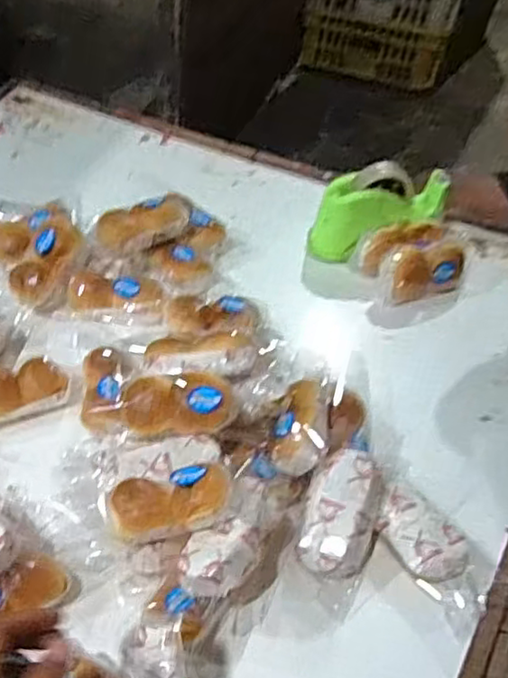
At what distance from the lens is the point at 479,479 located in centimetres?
82.3

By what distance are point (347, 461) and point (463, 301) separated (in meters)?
0.44

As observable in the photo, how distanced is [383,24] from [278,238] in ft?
3.72

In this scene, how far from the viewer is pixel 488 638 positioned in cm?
66.2

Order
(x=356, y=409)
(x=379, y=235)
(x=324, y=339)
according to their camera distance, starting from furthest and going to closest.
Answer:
(x=379, y=235) > (x=324, y=339) > (x=356, y=409)

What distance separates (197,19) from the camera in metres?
1.58

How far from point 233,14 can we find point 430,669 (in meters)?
1.51

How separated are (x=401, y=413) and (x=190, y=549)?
0.39 metres

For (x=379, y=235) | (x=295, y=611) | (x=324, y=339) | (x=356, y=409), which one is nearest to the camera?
(x=295, y=611)

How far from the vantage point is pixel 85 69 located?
7.134 feet

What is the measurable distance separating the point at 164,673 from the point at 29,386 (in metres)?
0.47

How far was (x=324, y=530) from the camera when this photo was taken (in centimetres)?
68.5

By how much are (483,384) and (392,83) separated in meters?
1.33

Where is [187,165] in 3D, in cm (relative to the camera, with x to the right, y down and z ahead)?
(-13.6, -30.2, 129.8)

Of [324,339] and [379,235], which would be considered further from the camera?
[379,235]

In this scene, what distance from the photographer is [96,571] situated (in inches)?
26.21

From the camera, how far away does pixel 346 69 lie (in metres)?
2.12

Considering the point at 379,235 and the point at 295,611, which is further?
the point at 379,235

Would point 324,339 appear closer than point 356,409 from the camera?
No

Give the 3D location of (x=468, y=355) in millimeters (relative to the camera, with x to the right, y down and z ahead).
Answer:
(290, 38, 972)

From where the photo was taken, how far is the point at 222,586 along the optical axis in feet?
1.93

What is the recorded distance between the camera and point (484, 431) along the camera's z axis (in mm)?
876

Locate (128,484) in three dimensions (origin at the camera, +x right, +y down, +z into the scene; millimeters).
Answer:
(-131, 152, 640)
